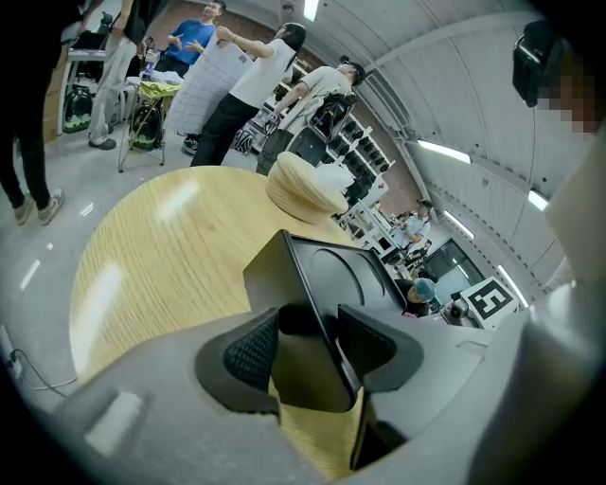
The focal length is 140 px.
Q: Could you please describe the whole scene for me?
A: This is a wide, fisheye-style view of a busy indoor room with a pale ceiling, bright strip lights and a shiny grey floor. Several people are standing in the background near shelves and equipment, and one of them wears a blue top. In the foreground, a gripper is around a dark, box-like object near a round light-wood table.
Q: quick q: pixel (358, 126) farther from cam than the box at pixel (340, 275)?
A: yes
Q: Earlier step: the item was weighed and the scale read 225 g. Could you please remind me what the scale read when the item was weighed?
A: The scale read 225 g.
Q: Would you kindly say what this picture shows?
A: It shows a gripper around a black, box-like object by a round light-wood table, with several people in the room behind.
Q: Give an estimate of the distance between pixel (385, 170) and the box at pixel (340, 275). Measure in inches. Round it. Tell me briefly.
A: Approximately 165 inches.
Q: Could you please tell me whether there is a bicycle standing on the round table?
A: No, there is no bicycle on the round table.
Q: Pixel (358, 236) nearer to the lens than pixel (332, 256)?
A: no
